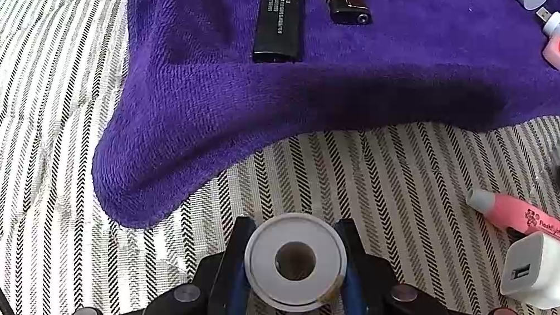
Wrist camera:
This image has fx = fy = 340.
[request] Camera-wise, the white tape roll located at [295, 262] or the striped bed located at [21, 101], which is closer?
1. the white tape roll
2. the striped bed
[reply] 1
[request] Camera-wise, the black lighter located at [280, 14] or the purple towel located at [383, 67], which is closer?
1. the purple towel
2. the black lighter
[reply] 1
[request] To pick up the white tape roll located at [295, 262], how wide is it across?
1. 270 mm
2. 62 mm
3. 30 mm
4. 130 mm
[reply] 3
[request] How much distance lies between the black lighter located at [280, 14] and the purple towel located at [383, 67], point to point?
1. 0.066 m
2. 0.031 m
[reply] 1
